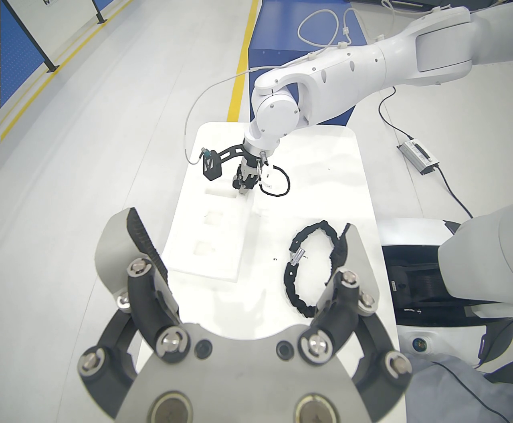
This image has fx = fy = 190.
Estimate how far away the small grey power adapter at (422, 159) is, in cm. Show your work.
True size ≈ 29.0 cm
Endpoints: (406, 141), (433, 170)
Size in the image = √((433 - 406)² + (170 - 141)²) = 40 px
Distance from the camera = focal length × true size / size in the image = 190 × 29.0 / 40 = 137.8 cm
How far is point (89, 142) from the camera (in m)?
1.624
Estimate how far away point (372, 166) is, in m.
1.403
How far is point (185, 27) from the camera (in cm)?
255.4
